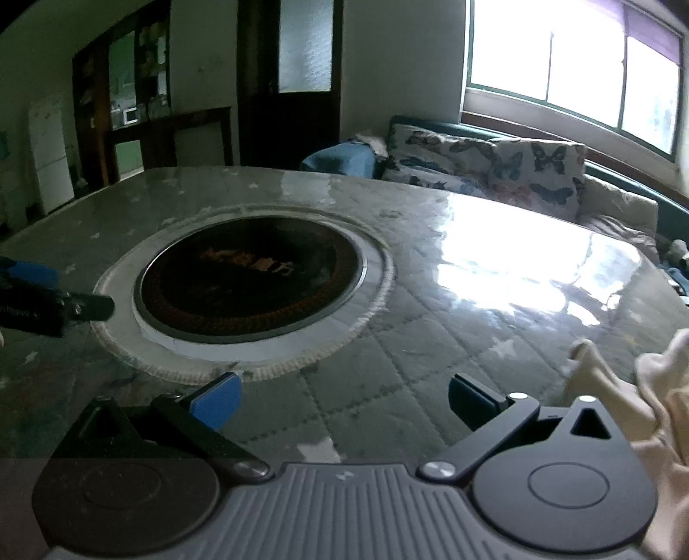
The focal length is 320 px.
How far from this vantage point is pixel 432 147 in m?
1.539

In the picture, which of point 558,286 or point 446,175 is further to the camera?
point 446,175

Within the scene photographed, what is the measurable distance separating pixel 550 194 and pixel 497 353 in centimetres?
164.4

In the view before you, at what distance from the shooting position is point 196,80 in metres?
1.944

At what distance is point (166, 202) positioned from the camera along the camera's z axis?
460mm

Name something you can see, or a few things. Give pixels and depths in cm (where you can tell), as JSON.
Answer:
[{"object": "quilted star-patterned table cover", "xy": [388, 366], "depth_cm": 20.0}, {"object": "cream garment", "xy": [637, 401]}]

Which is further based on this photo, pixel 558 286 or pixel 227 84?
pixel 227 84

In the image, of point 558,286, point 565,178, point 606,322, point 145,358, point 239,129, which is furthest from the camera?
point 239,129

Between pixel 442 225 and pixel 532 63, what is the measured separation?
2.519 meters

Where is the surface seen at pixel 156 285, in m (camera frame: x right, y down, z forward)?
(-0.183, -0.013, 0.272)

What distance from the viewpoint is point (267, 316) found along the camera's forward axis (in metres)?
0.242

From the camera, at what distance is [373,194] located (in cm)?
48.2

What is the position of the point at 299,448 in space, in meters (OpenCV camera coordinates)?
(-0.024, 0.077, 0.151)

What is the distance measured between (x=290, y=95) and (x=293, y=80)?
0.248m

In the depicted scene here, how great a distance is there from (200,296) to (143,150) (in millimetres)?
3212

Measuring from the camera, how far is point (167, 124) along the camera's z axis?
1864mm

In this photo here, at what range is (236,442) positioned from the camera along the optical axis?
15.1 cm

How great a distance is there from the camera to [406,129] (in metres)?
1.600
